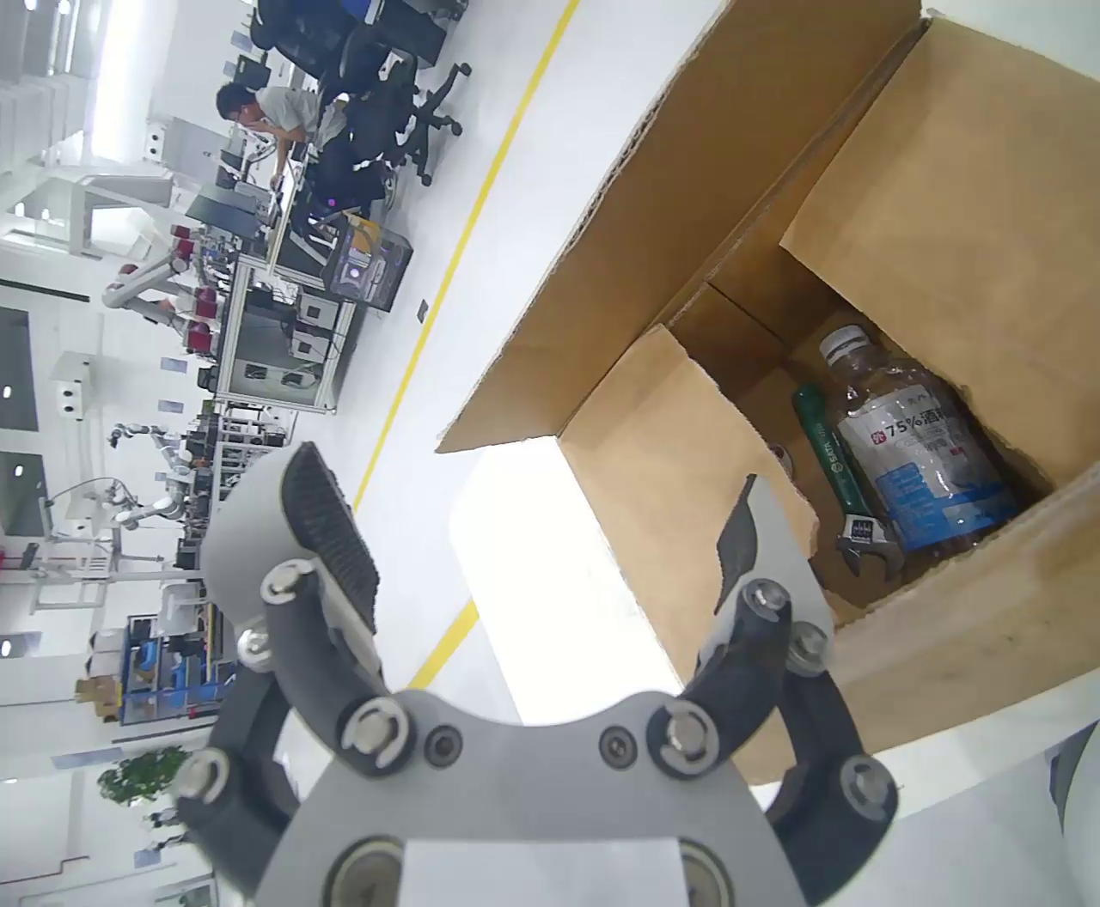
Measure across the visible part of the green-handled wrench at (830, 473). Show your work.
Physical span ≈ 13.4 cm
Endpoints: (792, 398), (872, 554)
Apparent span = √((872 − 792)² + (554 − 398)²) = 175 px
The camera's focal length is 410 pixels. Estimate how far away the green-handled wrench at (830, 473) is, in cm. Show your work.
Distance = focal length × physical span ÷ apparent span = 410 × 13.4 ÷ 175 = 31.4 cm
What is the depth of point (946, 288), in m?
0.171
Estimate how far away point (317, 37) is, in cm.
198.3
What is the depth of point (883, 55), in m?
0.173
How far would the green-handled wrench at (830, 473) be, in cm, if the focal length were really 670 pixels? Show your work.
Distance = focal length × physical span ÷ apparent span = 670 × 13.4 ÷ 175 = 51.3 cm
